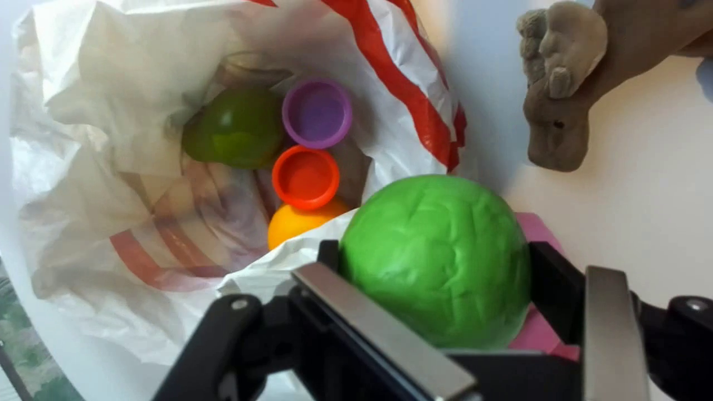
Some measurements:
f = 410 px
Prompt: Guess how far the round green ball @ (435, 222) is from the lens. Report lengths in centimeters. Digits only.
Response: 13.3

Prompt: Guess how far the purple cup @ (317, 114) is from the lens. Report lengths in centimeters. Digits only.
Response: 29.5

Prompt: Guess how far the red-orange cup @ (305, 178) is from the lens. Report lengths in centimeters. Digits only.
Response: 31.6

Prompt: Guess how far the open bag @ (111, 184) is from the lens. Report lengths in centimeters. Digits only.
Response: 30.6

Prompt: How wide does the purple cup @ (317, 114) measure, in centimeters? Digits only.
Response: 5.0

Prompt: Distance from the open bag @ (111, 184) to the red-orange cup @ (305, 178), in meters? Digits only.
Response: 0.144

